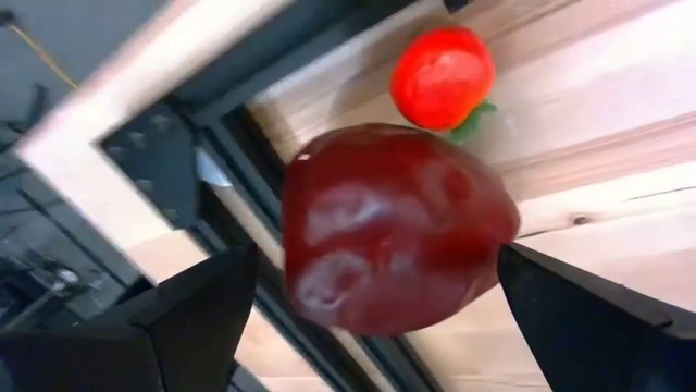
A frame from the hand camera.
Input: What vertical direction in the picture is the dark red toy apple seen at (394, 245) from the small red strawberry seen at (442, 75), up or down?
Output: down
Input: In the picture, does the small red strawberry seen at (442, 75) sit to the left or to the right of the jaws of the gripper?
Output: right
